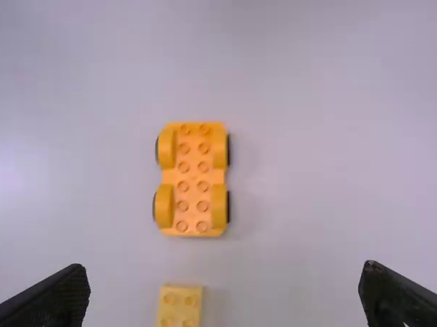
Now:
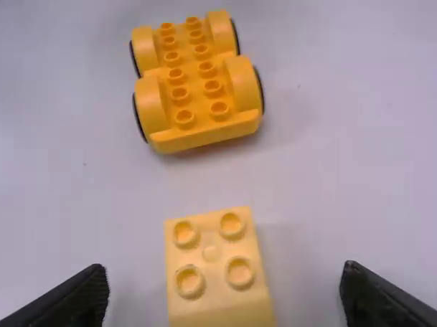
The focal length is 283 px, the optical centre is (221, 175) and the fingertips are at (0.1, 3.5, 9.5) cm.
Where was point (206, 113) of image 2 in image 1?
[194, 225]
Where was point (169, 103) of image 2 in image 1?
[174, 209]
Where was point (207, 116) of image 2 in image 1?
[194, 227]
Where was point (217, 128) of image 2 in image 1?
[198, 235]
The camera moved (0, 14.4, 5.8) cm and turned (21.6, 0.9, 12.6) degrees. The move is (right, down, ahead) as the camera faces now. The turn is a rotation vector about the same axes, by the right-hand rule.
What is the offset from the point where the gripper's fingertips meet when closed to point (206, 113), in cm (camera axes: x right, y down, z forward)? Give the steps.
Match in image 1: (194, 225)
Lens distortion: small
Corrected for the turn = (194, 225) rotated by (-21.6, -0.9, -12.6) degrees = (211, 355)
Disparity in y = 355 - 113 = 242 px
Pixels from centre = 355 - 175 = 180 px
Depth = (focal length × move down - pixels from centre × move ahead) / disparity = (283 × 14.4 - 180 × 5.8) / 242 = (4075.2 - 1044) / 242 = 3031.2 / 242 = 12.5 cm
Right of the camera = (x - centre x) × depth / focal length = (206 - 221) × 12.5 / 283 = -0.7 cm
Down from the camera = (y - centre y) × depth / focal length = (113 - 175) × 12.5 / 283 = -2.7 cm
From the fingertips = (right, down, depth) - fingertips = (-0.7, -2.7, 12.5) - (0.1, 3.5, 9.5) = (-0.8, -6.2, 3.0) cm
Is that point where the fingertips would close? no
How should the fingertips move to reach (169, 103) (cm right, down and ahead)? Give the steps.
Match in image 1: (174, 209)
Lens distortion: small
Corrected for the turn = (174, 209) rotated by (-21.6, -0.9, -12.6) degrees = (185, 340)
Disparity in y = 340 - 103 = 237 px
Pixels from centre = 340 - 175 = 165 px
Depth = (focal length × move down - pixels from centre × move ahead) / disparity = (283 × 14.4 - 165 × 5.8) / 237 = (4075.2 - 957) / 237 = 3118.2 / 237 = 13.2 cm
Right of the camera = (x - centre x) × depth / focal length = (169 - 221) × 13.2 / 283 = -2.4 cm
Down from the camera = (y - centre y) × depth / focal length = (103 - 175) × 13.2 / 283 = -3.4 cm
From the fingertips = (right, down, depth) - fingertips = (-2.4, -3.4, 13.2) - (0.1, 3.5, 9.5) = (-2.5, -6.9, 3.7) cm
Is that point where the fingertips would close? no
